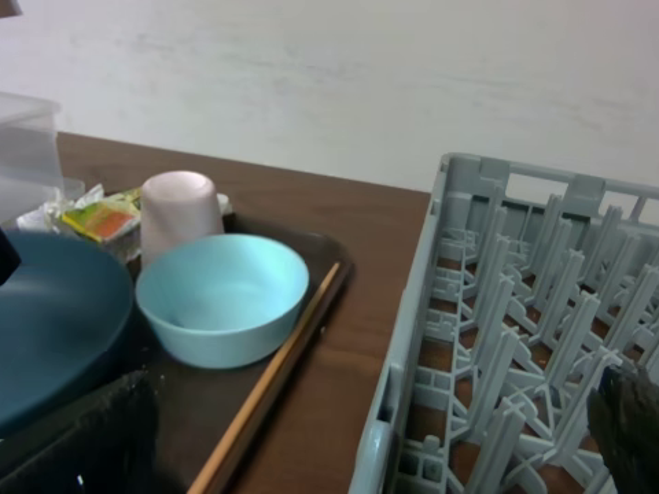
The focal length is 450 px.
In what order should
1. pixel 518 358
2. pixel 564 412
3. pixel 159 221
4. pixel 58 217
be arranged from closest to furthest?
pixel 564 412, pixel 518 358, pixel 159 221, pixel 58 217

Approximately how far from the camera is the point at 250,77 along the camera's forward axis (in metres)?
0.60

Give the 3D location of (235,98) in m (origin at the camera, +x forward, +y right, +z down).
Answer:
(0.617, -0.126, -0.203)

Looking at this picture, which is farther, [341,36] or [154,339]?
[341,36]

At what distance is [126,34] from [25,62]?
180 millimetres

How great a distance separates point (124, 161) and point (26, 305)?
323mm

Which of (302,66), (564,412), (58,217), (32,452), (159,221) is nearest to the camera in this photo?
(32,452)

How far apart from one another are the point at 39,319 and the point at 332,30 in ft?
1.42

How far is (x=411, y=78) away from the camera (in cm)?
54.4

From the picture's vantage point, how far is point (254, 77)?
0.60 metres

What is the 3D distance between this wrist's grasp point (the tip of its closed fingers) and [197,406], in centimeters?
21.9

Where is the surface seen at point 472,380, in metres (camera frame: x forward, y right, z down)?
(0.305, 0.101, 0.094)

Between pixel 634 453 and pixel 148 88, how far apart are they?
69.5 cm

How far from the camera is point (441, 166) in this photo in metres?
0.42

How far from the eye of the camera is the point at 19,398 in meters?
0.28

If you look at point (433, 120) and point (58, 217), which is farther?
point (433, 120)

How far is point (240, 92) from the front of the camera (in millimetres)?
612

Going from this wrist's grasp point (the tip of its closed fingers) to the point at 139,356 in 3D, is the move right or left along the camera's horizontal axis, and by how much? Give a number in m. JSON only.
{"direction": "left", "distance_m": 0.138}

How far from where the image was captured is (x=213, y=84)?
615 millimetres

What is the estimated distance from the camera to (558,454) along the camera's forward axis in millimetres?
249

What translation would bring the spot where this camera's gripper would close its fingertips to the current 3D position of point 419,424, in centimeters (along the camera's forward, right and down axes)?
(18.0, 4.9, 7.7)

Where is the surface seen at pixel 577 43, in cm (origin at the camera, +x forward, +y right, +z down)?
(47.7, 28.0, -23.1)

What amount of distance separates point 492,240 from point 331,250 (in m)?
0.16

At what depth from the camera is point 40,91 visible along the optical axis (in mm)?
691

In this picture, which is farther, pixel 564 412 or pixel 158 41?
pixel 158 41

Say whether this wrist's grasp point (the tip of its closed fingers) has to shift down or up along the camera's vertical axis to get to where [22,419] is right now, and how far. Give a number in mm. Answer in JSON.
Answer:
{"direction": "down", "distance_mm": 50}

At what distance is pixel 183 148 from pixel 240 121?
0.11 metres
